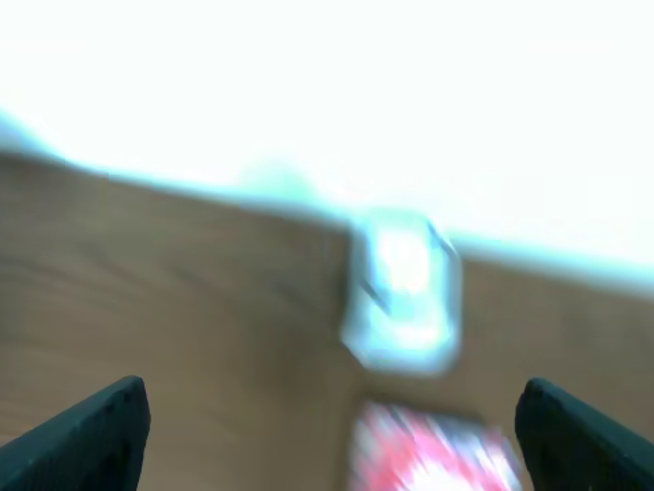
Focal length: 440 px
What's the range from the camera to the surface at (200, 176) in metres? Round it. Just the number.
0.49
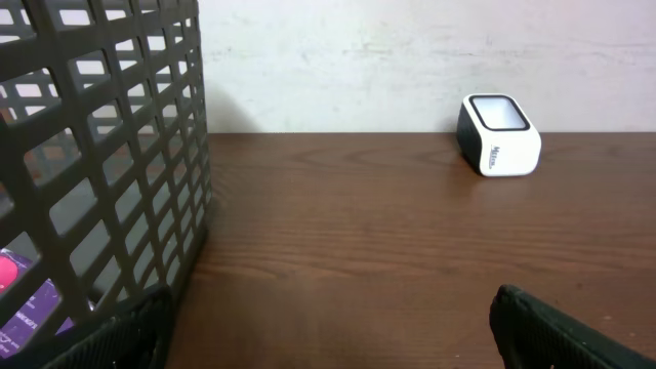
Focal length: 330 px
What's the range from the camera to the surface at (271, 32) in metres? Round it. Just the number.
0.53
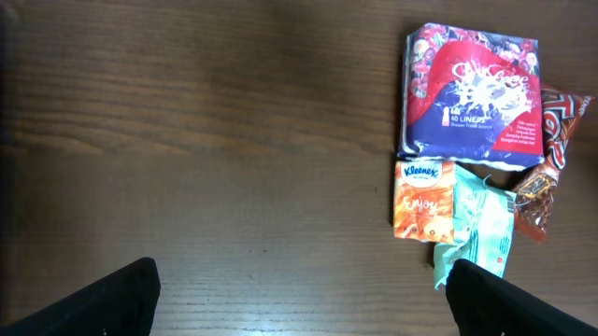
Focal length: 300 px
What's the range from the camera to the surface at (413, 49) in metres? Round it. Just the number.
0.28
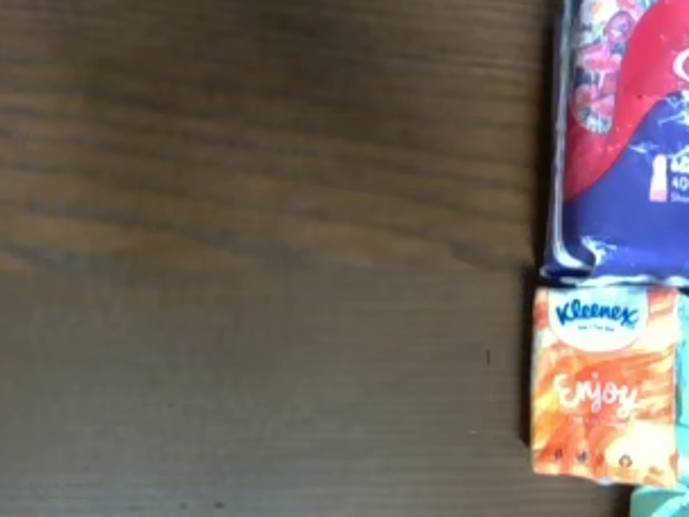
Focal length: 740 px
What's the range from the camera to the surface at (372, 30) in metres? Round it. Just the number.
0.32
